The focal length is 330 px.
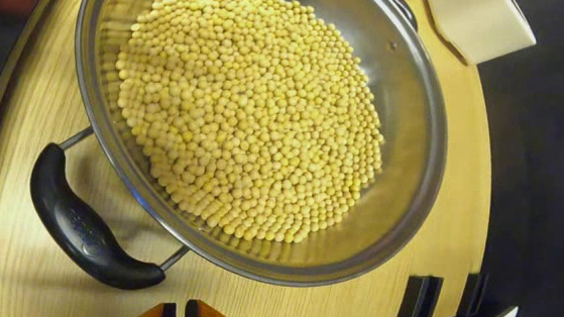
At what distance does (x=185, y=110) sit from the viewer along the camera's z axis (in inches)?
7.14

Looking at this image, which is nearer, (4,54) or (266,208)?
(4,54)

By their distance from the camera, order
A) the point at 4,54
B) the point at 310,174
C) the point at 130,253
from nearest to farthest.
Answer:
the point at 4,54 → the point at 130,253 → the point at 310,174

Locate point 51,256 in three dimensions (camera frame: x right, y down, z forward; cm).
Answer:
(-12.0, 6.2, 13.2)

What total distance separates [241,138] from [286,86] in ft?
0.199

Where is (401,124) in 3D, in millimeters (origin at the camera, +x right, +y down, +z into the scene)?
(101, -31, 253)

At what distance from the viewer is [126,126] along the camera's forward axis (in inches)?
6.14

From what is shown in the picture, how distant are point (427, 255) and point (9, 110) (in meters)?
0.407

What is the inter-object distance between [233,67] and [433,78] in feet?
0.528

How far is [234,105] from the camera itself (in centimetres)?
20.1

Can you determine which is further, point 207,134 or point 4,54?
point 207,134

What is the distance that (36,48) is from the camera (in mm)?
139

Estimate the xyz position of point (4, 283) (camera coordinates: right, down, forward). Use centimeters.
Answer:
(-14.5, 8.1, 11.2)

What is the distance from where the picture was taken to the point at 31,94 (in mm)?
136

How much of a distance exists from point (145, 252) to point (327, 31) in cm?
23.8

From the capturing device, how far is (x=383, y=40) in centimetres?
25.2

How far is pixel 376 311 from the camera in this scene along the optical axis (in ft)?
0.882

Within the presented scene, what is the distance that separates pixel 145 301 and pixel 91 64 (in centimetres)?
15.1

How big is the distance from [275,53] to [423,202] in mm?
160

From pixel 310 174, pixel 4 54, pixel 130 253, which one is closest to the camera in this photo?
pixel 4 54

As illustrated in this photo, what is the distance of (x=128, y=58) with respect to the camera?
0.164 metres

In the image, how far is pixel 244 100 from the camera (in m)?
0.206

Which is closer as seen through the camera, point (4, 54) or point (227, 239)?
point (4, 54)
